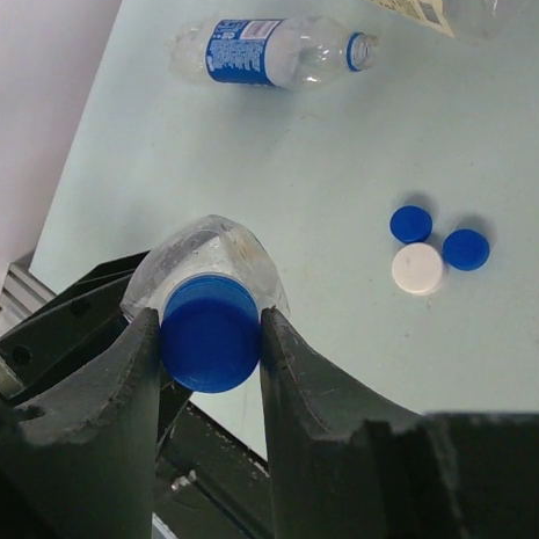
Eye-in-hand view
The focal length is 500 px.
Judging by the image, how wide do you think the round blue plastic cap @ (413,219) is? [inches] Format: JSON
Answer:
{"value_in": 1.2}
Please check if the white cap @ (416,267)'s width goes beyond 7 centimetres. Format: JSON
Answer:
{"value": false}
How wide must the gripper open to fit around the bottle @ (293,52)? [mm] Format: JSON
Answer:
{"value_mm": 59}
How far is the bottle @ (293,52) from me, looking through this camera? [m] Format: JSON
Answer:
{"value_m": 0.436}
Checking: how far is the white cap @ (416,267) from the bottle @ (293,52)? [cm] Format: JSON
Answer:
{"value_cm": 21.3}
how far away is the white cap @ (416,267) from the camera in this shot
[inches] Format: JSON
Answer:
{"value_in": 15.0}
